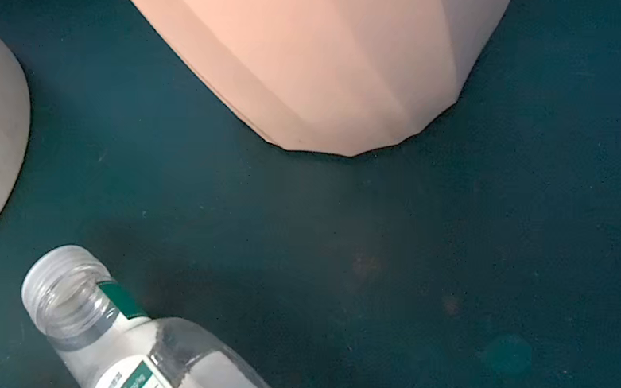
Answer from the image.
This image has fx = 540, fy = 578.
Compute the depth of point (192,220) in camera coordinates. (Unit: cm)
29.0
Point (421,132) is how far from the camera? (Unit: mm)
288
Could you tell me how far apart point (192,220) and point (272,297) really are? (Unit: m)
0.062
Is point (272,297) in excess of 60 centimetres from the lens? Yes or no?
No.
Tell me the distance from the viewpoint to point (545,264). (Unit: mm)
254
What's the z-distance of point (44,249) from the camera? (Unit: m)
0.299
